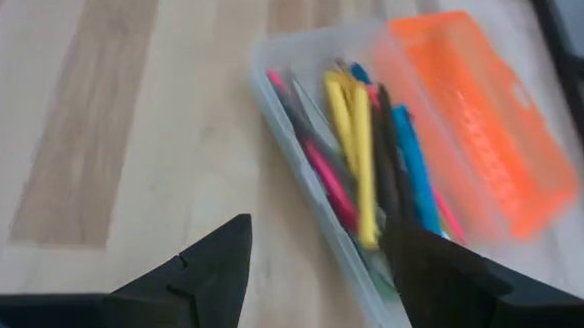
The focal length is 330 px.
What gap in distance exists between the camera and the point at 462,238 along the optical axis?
26.8cm

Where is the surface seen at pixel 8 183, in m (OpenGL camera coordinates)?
(-0.156, -0.011, -0.179)

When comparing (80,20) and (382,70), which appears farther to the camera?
(382,70)

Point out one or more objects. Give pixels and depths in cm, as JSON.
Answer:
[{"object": "school supplies", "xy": [349, 148], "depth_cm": 25.4}]

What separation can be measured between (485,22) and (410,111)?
9.75 inches

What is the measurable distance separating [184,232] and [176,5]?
179 mm

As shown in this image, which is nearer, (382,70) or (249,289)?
(249,289)

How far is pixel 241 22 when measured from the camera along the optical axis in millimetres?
280

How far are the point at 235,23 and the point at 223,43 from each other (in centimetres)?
2.5

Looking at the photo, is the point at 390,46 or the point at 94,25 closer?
the point at 94,25

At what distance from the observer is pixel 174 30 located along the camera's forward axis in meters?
0.253

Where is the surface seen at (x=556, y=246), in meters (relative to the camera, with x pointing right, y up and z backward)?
(0.264, -0.083, -0.329)

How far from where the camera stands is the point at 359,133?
0.848 feet

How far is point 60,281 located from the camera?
172 millimetres

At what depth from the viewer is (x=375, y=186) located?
24.6 centimetres

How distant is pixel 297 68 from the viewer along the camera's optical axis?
11.11 inches

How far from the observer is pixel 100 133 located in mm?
206

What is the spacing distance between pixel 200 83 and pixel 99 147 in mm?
83
